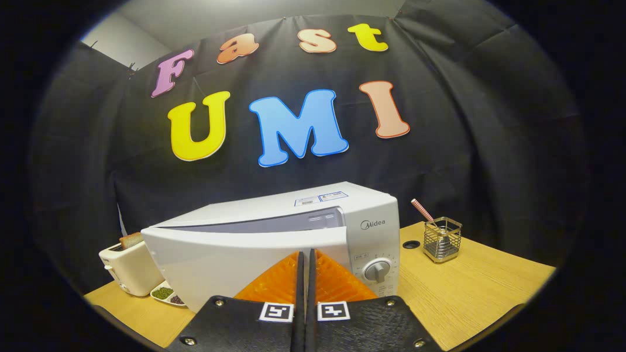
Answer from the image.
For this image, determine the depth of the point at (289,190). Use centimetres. 68.0
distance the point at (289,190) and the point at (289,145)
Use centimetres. 18.3
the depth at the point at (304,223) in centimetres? 23.7
